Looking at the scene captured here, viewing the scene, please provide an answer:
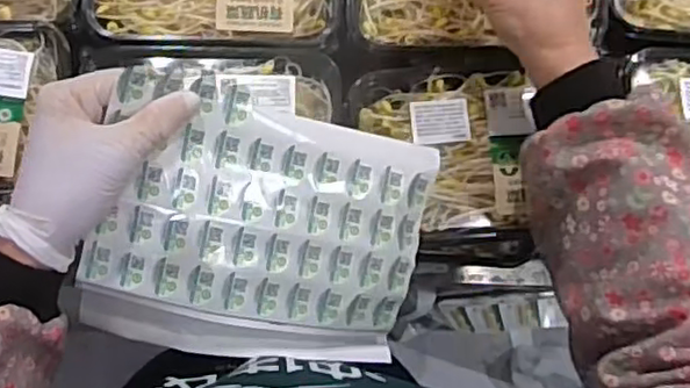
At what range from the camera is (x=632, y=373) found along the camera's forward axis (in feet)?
1.404

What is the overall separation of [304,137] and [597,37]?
0.244 meters

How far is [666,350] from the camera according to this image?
0.417 metres

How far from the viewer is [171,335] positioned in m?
0.442

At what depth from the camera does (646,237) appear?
43.3 centimetres

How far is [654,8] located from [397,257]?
10.94 inches

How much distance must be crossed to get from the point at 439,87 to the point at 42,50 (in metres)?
0.283

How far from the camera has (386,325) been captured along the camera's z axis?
488mm

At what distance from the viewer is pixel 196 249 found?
1.387ft

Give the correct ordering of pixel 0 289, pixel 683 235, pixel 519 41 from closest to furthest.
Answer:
pixel 0 289
pixel 683 235
pixel 519 41

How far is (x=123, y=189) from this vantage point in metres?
0.413

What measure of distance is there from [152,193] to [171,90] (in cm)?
6.0

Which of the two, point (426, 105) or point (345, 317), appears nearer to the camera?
point (345, 317)

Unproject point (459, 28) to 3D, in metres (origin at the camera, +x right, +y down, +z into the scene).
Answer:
(0.080, -0.119, 0.552)

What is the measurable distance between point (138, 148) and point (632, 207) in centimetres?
27.6

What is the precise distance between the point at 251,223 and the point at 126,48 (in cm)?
17.4

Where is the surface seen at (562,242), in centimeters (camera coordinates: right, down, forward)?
(13.1, 3.0, 47.7)

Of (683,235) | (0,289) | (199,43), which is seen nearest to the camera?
(0,289)

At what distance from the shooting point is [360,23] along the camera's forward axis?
542 millimetres

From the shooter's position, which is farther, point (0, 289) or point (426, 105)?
point (426, 105)

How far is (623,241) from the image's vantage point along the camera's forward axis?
443 millimetres

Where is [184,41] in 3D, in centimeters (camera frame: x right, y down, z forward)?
(-11.6, -11.0, 52.1)
